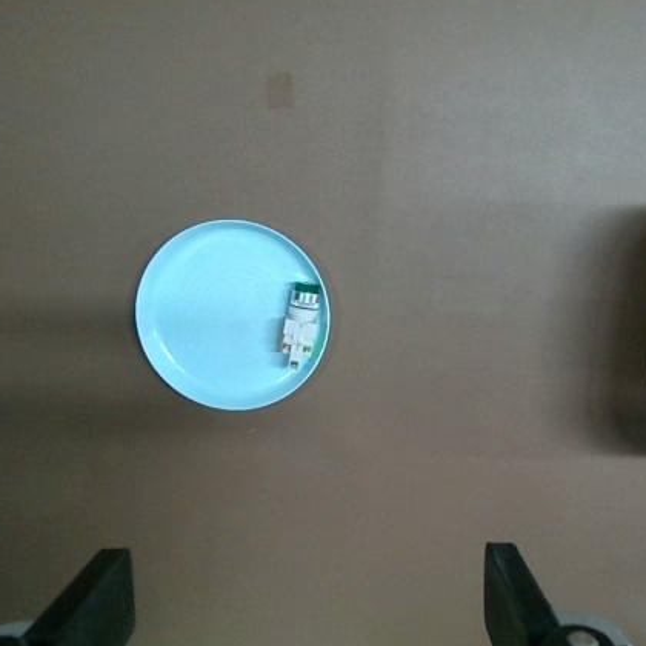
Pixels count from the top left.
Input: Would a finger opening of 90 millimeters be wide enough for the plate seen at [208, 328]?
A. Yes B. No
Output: B.
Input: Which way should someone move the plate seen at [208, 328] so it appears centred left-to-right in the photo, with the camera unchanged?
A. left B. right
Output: B.
